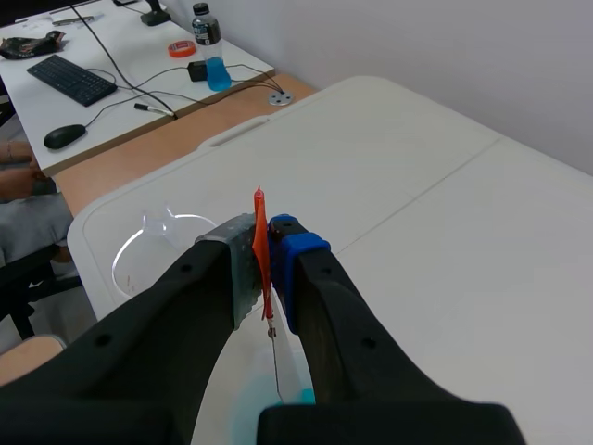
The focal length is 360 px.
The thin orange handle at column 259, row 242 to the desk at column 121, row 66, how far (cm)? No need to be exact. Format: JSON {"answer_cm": 132}
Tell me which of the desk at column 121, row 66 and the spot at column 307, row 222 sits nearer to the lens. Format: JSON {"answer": "spot at column 307, row 222"}
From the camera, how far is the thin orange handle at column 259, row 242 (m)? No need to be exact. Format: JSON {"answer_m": 0.12}
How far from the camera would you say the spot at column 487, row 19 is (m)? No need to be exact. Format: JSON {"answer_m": 0.56}
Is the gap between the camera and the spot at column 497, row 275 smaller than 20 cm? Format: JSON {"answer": false}
